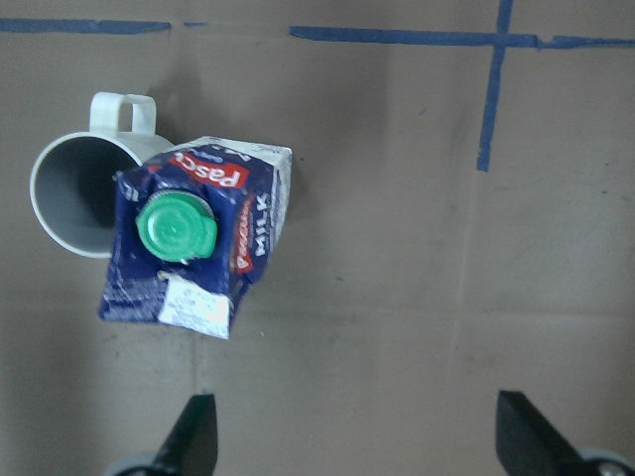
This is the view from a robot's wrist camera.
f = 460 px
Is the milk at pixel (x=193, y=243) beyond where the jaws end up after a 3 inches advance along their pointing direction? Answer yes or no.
No

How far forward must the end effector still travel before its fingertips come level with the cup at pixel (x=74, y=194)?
7 inches

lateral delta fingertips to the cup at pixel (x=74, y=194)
8 inches to the left

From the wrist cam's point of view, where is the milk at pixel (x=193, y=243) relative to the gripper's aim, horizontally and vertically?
3 inches to the left, then 2 inches up

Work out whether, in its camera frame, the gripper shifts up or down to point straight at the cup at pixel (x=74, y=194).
Up

